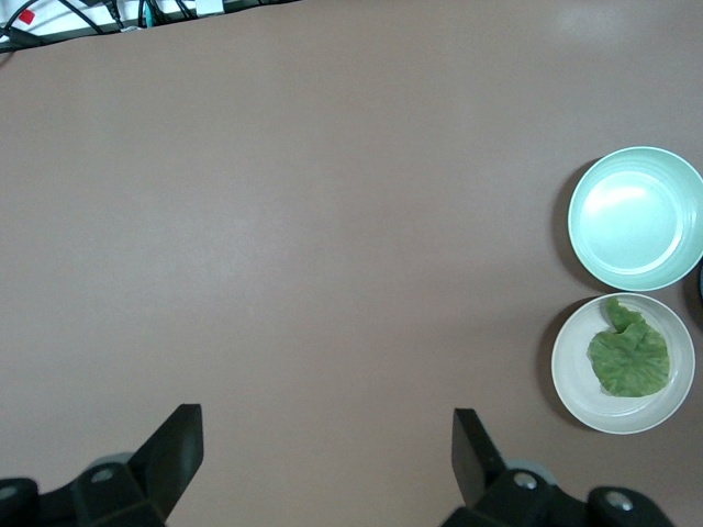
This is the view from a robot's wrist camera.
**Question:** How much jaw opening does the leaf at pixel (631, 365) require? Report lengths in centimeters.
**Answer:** 11.2

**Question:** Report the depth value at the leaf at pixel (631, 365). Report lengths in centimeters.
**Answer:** 59.5

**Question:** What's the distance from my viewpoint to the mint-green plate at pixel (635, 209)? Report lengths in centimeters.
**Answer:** 59.5

